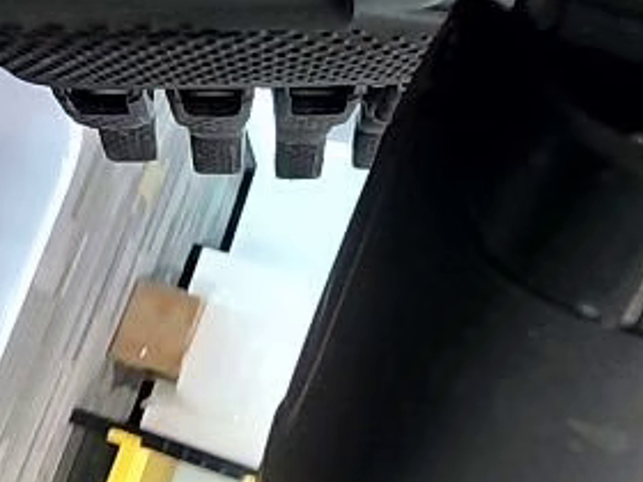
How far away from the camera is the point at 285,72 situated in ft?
0.321

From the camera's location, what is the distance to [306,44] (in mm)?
87

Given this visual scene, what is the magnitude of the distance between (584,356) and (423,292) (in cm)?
1.3

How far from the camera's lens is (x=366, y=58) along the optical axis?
0.093 m

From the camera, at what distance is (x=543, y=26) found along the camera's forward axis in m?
0.055

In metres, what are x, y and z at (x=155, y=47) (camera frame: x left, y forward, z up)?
(0.022, 0.087, 0.025)

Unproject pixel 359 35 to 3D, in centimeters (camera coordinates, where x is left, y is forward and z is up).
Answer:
(-0.4, 8.4, 2.5)

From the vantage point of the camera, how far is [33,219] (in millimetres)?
546

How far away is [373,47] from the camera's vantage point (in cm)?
8.9

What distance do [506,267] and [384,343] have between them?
13 millimetres

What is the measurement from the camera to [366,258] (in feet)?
0.203

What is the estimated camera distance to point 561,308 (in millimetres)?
53

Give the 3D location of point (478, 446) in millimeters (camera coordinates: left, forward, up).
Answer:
(-13, 58, -17)

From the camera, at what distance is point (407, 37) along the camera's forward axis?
0.284 ft

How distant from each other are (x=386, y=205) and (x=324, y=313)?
1.4 cm
